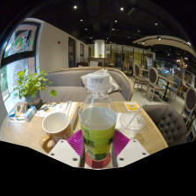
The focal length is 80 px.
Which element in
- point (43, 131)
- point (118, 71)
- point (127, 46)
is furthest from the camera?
point (127, 46)

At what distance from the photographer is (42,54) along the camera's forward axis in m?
1.327

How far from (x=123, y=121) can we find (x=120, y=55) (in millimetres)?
6302

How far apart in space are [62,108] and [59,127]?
0.827 ft

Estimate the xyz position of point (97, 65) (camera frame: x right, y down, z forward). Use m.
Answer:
(-0.024, -1.612, 3.632)

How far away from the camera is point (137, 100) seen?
6.789ft

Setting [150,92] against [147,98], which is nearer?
[147,98]

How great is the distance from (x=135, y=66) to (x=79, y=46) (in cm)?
369.8

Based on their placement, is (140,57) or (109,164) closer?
(109,164)

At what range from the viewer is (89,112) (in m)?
0.091

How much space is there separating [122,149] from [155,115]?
76.2 centimetres

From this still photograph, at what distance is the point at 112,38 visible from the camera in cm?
435.0

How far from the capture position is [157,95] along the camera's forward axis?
242.5 centimetres

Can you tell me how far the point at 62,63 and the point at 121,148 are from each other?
10.358ft

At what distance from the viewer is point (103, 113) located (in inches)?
3.53

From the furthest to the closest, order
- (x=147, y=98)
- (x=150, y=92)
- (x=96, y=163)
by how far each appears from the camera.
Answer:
(x=150, y=92) > (x=147, y=98) > (x=96, y=163)

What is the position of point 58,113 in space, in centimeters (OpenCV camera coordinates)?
(-12.6, 4.9, 22.1)

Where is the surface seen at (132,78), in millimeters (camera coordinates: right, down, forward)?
(2117, -1187, 4388)

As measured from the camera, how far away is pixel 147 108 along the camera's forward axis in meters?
0.647

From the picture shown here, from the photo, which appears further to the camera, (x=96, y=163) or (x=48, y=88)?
(x=48, y=88)

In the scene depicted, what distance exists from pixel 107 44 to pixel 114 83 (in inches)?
215.13

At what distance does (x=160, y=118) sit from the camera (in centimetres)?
58.0

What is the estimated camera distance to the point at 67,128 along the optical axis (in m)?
0.179
